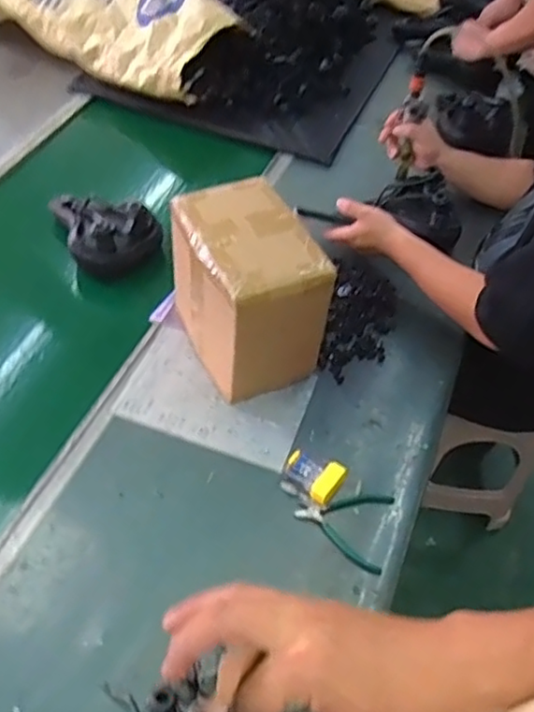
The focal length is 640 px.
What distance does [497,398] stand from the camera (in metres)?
1.252

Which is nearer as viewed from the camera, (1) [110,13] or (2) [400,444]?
(2) [400,444]

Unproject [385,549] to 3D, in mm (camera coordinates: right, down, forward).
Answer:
(172, 281, 910)

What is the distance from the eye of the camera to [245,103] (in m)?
1.604

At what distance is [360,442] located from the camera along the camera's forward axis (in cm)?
101.8

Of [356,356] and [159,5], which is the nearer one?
[356,356]

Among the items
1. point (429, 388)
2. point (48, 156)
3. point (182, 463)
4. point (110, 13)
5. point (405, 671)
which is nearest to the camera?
point (405, 671)

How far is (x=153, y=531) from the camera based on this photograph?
90.5 centimetres

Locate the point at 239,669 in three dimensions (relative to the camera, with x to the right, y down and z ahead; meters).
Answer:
(-0.015, 0.170, 0.336)

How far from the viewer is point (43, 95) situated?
180.2cm

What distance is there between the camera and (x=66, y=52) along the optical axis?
1600 millimetres

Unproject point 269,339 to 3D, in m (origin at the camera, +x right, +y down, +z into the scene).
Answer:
(0.004, -0.024, 0.957)

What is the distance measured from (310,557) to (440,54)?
4.454 feet

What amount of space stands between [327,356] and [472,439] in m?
0.490

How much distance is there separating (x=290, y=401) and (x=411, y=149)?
635 mm

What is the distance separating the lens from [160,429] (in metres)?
1.008

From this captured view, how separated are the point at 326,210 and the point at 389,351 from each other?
488 millimetres

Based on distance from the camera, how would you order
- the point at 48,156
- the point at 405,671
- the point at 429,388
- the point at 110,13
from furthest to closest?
the point at 110,13 > the point at 48,156 > the point at 429,388 > the point at 405,671

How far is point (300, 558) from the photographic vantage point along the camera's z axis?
2.951 feet

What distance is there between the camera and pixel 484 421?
1343 mm

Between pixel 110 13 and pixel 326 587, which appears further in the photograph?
pixel 110 13

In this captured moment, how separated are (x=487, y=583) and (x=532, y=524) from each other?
0.203m

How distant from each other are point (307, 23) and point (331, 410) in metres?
1.175
